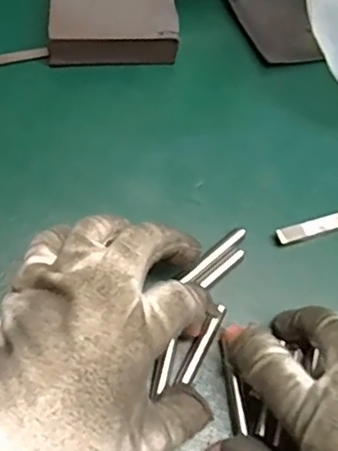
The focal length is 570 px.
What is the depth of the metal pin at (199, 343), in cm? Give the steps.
Endpoints: (222, 304), (181, 384)
Actual size: about 4.5 cm
Size in the image = sqrt((222 - 181)^2 + (384 - 304)^2) = 90 px
Depth = focal length * actual size / size in the image = 570 * 4.5 / 90 = 28.5 cm
